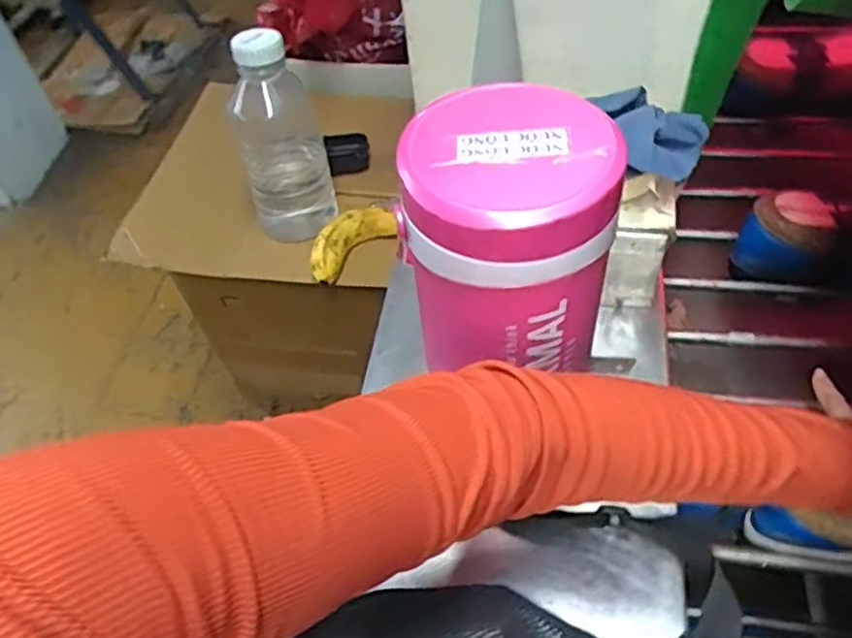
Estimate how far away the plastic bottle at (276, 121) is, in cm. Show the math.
Opposite edges: (246, 29), (309, 240)
Physical span ≈ 23.1 cm
Span in the image = √((309 - 246)² + (240 - 29)²) = 220 px
Focal length ≈ 700 px
Depth = focal length × physical span / span in the image = 700 × 23.1 / 220 = 73.5 cm
